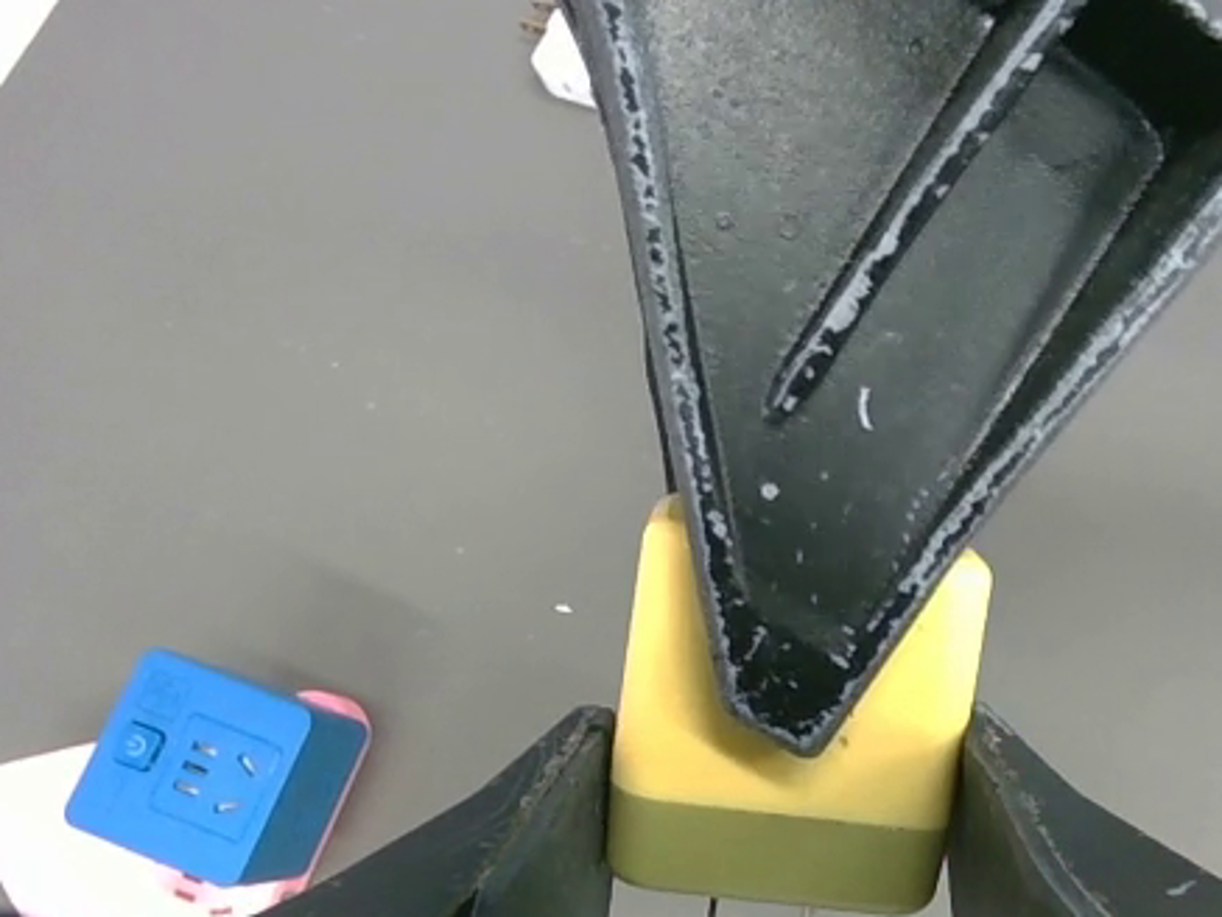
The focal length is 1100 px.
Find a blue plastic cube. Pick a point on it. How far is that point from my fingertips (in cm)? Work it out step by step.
Where the fingertips would meet: at (779, 732), depth: about 14.9 cm
Blue plastic cube: at (219, 773), depth: about 33.3 cm
Forward = object depth - fingertip depth = 33.3 - 14.9 = 18.4 cm
Right of the fingertips: about -17.0 cm
Down from the fingertips: about 3.6 cm
Straight-line distance = sqrt(forward^2 + right^2 + down^2) = sqrt(18.4^2 + (-17.0)^2 + 3.6^2) = 25.3 cm
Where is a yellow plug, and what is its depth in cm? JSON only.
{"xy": [717, 812], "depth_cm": 12.7}
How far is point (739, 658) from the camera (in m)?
0.115
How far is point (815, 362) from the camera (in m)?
0.106
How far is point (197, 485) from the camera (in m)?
0.466
